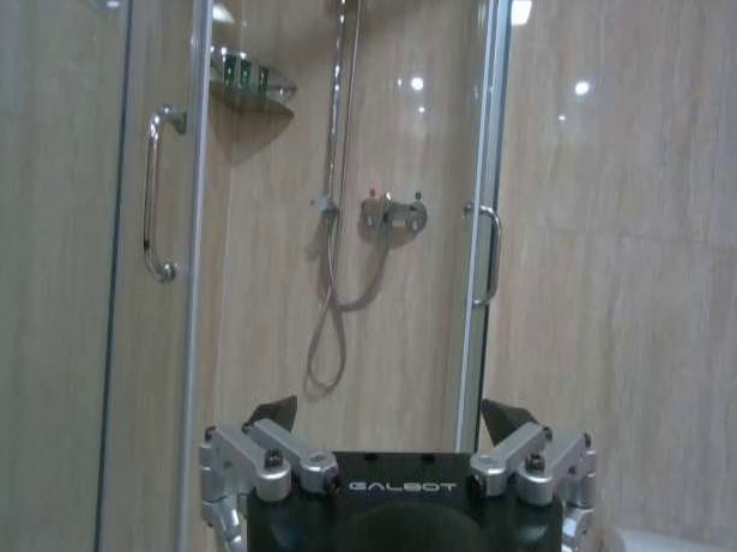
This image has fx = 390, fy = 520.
### farther from camera: the spot at pixel 54,109 than the spot at pixel 682,334? (yes/no)
no

### I'd like to know which is nearer the camera: the spot at pixel 712,207 or the spot at pixel 152,11.
the spot at pixel 152,11

### What's the depth to the spot at pixel 40,234?
~0.549 m

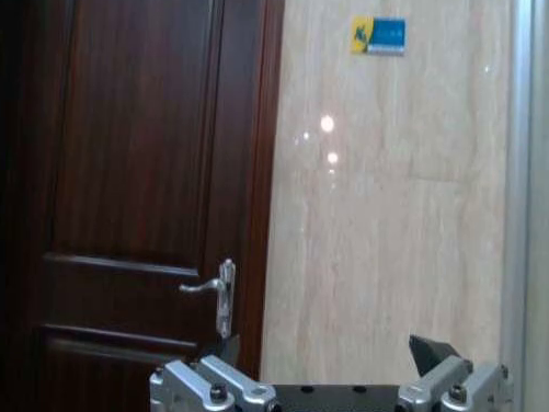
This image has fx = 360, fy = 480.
### farther from camera: the spot at pixel 140,52 than the spot at pixel 464,410? (yes/no)
yes

### I'd like to know which is nearer the camera: the spot at pixel 247,130 or the spot at pixel 391,207.
the spot at pixel 391,207

### What's the depth to the spot at pixel 215,277?
~0.886 m

